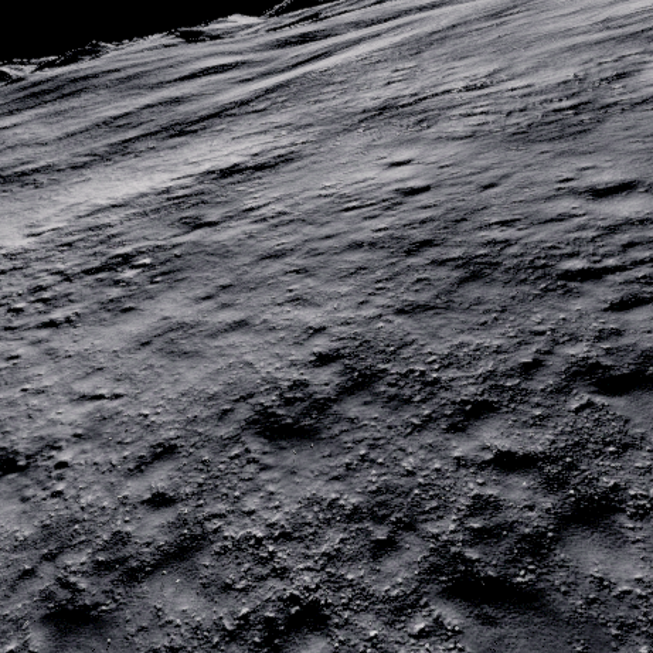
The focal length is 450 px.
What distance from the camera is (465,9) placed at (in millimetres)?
51322

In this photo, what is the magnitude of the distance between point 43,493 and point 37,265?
13870 mm

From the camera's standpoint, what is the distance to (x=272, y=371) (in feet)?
32.0

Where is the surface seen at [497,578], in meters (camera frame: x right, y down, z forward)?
(2.17, 3.19, 5.81)

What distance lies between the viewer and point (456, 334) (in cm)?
929

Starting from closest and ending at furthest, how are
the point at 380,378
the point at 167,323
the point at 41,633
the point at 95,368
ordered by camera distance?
the point at 41,633, the point at 380,378, the point at 95,368, the point at 167,323

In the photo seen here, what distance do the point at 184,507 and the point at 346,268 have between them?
7338mm

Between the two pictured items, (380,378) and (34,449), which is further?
(34,449)

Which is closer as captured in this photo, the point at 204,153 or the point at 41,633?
the point at 41,633

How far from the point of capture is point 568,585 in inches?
219

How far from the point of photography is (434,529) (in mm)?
6447

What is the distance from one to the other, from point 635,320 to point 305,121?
80.8ft

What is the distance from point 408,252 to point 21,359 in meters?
11.3

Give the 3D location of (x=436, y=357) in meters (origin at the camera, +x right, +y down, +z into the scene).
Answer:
(2.15, 0.60, 8.91)

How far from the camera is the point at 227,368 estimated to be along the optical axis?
10192mm

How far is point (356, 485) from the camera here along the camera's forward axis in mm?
7234

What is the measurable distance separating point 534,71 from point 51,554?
2626 centimetres

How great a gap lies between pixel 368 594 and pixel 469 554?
144 cm

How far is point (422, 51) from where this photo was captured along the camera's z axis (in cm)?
3449

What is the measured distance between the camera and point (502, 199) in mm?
13056

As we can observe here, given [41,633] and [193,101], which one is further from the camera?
[193,101]

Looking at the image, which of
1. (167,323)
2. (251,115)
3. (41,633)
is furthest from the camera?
(251,115)

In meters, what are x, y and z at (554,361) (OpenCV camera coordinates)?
(4.03, 0.62, 8.13)
